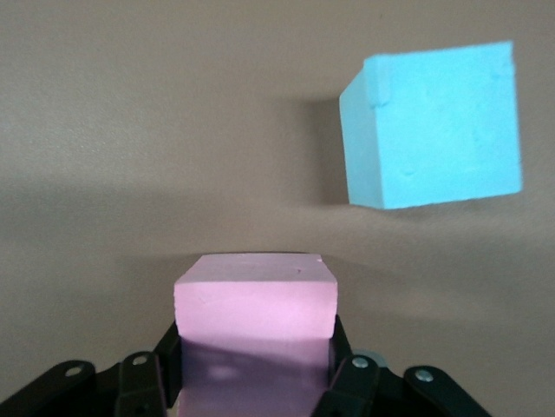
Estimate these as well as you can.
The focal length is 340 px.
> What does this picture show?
It shows a pink block between the fingers of a black gripper, with a light blue block nearby on a plain surface.
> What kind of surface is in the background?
A plain, smooth greyish-beige surface
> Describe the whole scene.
A black gripper at the bottom of the view has a pink block between its fingers. A light blue block sits at the upper right on a plain greyish-beige surface. Soft shadows fall across the surface and over the lower part of the pink block.
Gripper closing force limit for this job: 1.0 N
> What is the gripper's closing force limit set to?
1.0 N
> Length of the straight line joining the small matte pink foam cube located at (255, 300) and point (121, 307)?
4.3 inches
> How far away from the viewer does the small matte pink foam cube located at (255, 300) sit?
4.9 inches
